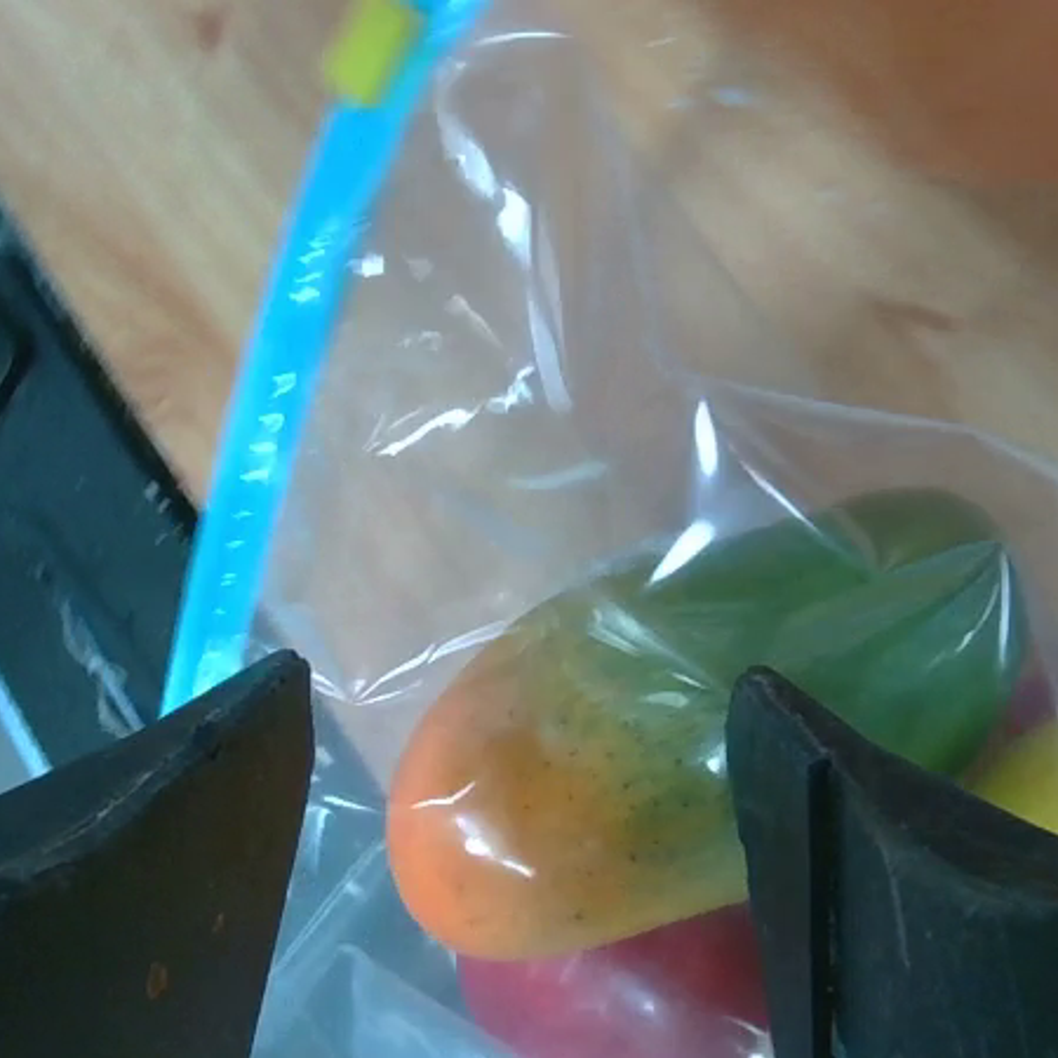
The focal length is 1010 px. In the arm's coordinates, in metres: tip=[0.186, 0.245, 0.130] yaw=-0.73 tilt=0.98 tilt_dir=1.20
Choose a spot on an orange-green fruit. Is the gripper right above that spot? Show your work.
Orange-green fruit: pixel (565, 845)
Where the gripper would land: (592, 666)
Error right in the picture ≈ 0.000 m
Error up in the picture ≈ -0.028 m
Picture right, in the arm's axes = (cos(yaw), sin(yaw)) = (cos(-0.73), sin(-0.73)) = (0.745, -0.667)
Picture up, in the arm's axes = (-sin(yaw), cos(yaw)) = (0.667, 0.745)
Move = error right · picture right + error up · picture up = 0.000 · (0.745, -0.667) + (-0.028) · (0.667, 0.745) = (-0.019, -0.021) m
New position = tip + move = (0.186, 0.245) + (-0.019, -0.021) = (0.167, 0.224) m
Distance to move = √((-0.019)² + (-0.021)²) = 0.028 m
Lined up (within 0.02 m)? 0.028 ≥ 0.02, so no
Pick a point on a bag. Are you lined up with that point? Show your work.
Bag: pixel (551, 516)
Where the gripper would land: (592, 666)
Error right in the picture ≈ -0.060 m
Error up in the picture ≈ 0.031 m
Picture right, in the arm's axes = (cos(yaw), sin(yaw)) = (cos(-0.73), sin(-0.73)) = (0.745, -0.667)
Picture up, in the arm's axes = (-sin(yaw), cos(yaw)) = (0.667, 0.745)
Move = error right · picture right + error up · picture up = -0.060 · (0.745, -0.667) + 0.031 · (0.667, 0.745) = (-0.024, 0.063) m
New position = tip + move = (0.186, 0.245) + (-0.024, 0.063) = (0.162, 0.308) m
Distance to move = √((-0.024)² + 0.063²) = 0.067 m
Lined up (within 0.02 m)? 0.067 ≥ 0.02, so no
